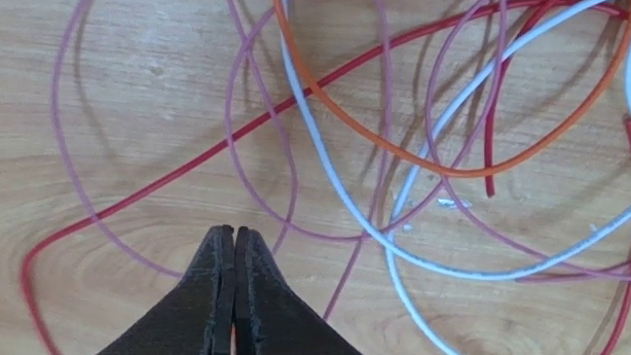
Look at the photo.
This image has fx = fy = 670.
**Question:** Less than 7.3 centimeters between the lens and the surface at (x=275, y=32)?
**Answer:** No

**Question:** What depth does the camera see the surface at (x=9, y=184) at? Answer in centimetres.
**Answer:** 17.8

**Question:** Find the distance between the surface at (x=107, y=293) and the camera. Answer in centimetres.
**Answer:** 19.3

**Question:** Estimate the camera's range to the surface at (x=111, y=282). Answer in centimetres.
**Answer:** 19.1

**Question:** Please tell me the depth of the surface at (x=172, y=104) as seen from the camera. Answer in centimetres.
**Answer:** 16.9

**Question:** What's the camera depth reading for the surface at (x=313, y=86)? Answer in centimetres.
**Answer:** 15.9

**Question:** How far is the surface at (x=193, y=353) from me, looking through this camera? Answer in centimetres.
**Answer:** 8.0

